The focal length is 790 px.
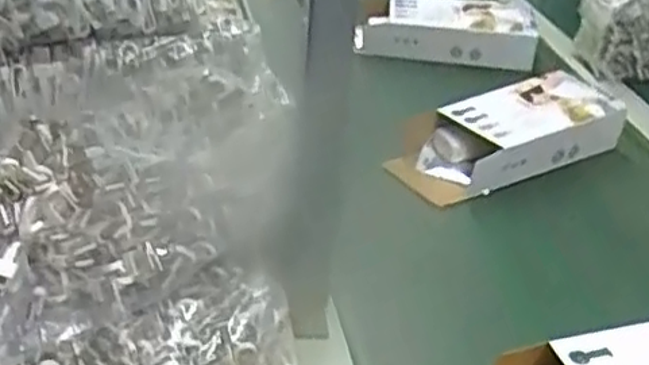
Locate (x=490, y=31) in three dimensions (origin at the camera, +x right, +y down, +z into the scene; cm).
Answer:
(21.0, -19.1, 100.8)

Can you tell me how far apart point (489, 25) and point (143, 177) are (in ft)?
2.150

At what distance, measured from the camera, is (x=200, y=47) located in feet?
1.957

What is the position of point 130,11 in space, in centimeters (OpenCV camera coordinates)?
(-14.2, -12.5, 57.3)

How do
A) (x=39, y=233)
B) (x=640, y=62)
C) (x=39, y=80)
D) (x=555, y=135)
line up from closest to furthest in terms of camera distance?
(x=39, y=233)
(x=39, y=80)
(x=555, y=135)
(x=640, y=62)

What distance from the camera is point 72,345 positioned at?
45.1 cm

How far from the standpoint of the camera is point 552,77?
2.870 ft

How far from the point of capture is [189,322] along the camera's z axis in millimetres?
476

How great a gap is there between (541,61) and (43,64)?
68.5 centimetres

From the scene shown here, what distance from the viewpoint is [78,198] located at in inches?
18.26

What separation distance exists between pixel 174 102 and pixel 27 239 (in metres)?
0.143

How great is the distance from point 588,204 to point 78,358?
1.819ft

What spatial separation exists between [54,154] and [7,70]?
0.358ft

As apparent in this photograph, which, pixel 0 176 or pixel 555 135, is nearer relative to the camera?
pixel 0 176

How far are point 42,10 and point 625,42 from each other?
70.9 centimetres

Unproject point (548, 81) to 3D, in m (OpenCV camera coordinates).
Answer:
(0.244, -0.110, 0.870)

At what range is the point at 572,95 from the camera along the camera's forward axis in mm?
850

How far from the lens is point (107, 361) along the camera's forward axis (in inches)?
17.86

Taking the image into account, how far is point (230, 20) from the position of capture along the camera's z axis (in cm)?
62.4

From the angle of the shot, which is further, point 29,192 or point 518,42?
point 518,42

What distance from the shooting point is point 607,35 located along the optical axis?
959mm

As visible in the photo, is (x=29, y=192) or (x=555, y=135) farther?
(x=555, y=135)

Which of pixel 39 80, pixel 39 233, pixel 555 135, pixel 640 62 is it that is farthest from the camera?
pixel 640 62
